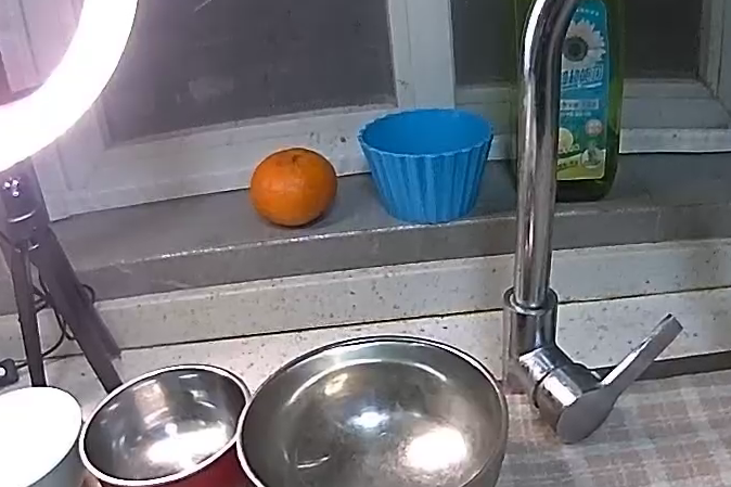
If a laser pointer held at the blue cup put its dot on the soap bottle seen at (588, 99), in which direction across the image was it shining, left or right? Right
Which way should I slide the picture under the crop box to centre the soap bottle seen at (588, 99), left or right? Left
